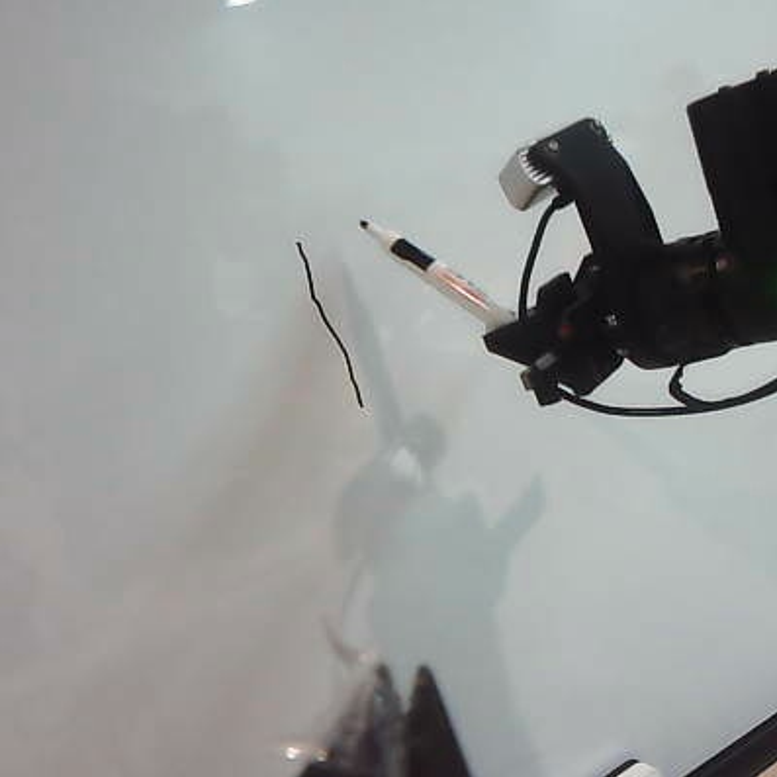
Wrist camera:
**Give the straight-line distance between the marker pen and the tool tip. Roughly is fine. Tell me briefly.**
Estimated at 438 mm.

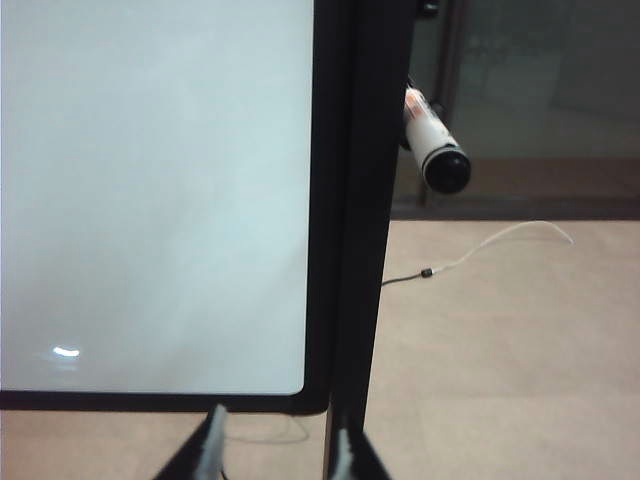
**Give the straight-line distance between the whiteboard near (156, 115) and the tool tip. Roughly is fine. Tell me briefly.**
Estimated at 147 mm.

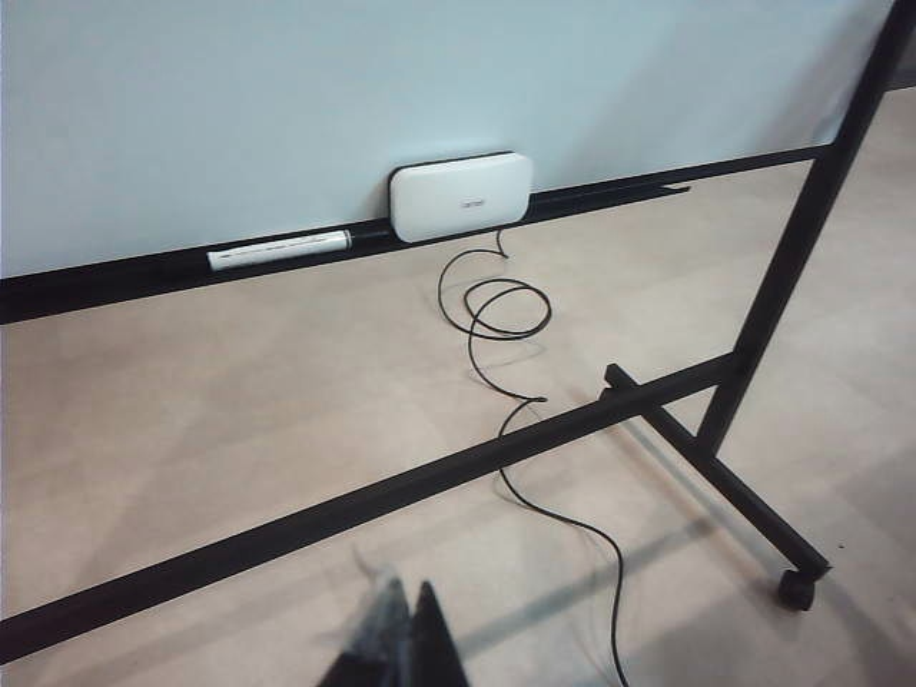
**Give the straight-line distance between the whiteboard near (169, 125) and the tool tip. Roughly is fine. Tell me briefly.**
Estimated at 420 mm.

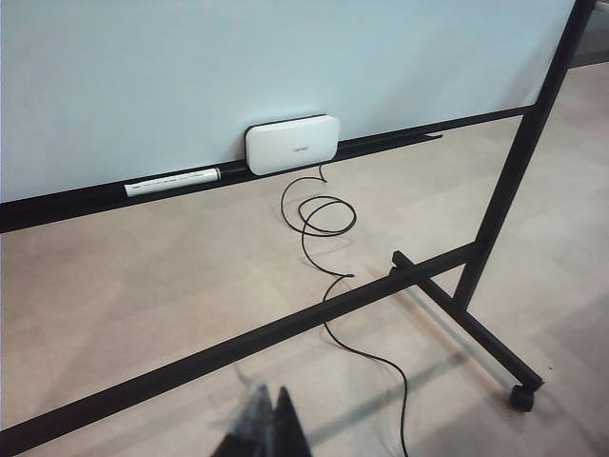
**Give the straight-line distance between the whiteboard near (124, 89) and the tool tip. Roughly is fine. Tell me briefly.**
Estimated at 422 mm.

